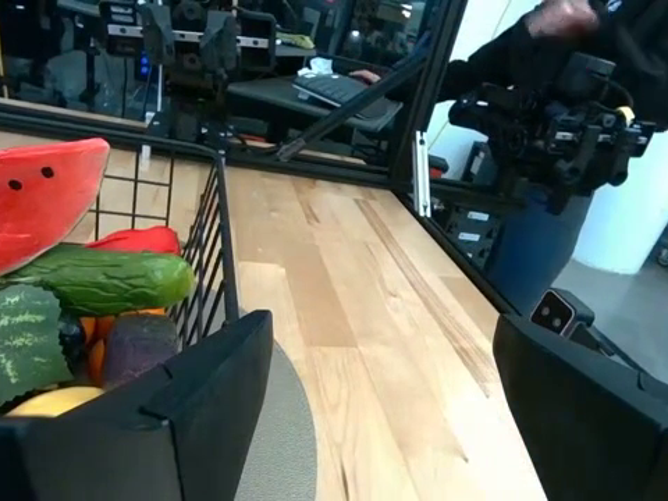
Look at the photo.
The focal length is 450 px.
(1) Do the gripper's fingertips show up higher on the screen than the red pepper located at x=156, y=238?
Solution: no
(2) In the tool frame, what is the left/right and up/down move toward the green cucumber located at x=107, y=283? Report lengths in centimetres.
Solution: left 14.3 centimetres, then down 4.5 centimetres
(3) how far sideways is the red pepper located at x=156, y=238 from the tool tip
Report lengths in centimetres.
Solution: left 15.3 centimetres
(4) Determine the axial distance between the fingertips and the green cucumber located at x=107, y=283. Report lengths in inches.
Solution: approximately 5.2 inches
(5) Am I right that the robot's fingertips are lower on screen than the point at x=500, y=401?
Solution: no
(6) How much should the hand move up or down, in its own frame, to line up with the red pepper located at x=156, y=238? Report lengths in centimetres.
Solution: down 4.9 centimetres
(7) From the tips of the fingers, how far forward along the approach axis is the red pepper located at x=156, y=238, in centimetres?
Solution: approximately 22.5 centimetres
